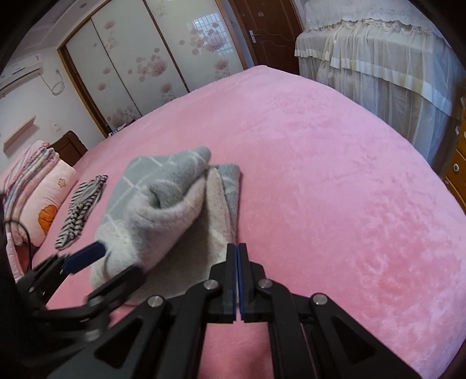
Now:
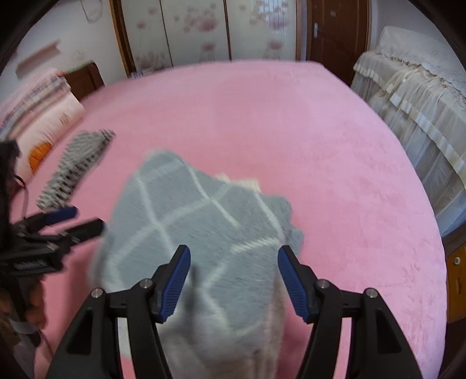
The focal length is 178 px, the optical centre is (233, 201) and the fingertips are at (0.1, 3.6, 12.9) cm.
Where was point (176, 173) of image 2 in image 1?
[141, 161]
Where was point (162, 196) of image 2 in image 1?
[134, 174]
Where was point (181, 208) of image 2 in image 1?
[147, 175]
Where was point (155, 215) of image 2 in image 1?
[132, 183]
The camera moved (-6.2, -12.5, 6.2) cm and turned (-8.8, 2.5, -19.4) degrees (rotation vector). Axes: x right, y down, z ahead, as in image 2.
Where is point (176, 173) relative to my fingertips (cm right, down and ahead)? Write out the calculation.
Match in image 1: (141, 161)
Lens distortion: too large to triangulate
Estimated depth ≈ 19.4 cm
Right of the camera ≈ -6.5 cm
Down from the camera ≈ -3.1 cm
From the fingertips = (right, down, depth) - fingertips = (-6.5, -3.1, 19.4) - (0.1, 3.6, 12.9) = (-6.6, -6.7, 6.5) cm
Between the fingers? no
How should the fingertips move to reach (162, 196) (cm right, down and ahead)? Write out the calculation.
Match in image 1: (134, 174)
Lens distortion: too large to triangulate
Estimated depth ≈ 17.3 cm
Right of the camera ≈ -7.4 cm
Down from the camera ≈ -0.5 cm
From the fingertips = (right, down, depth) - fingertips = (-7.4, -0.5, 17.3) - (0.1, 3.6, 12.9) = (-7.5, -4.1, 4.4) cm
Between the fingers? no
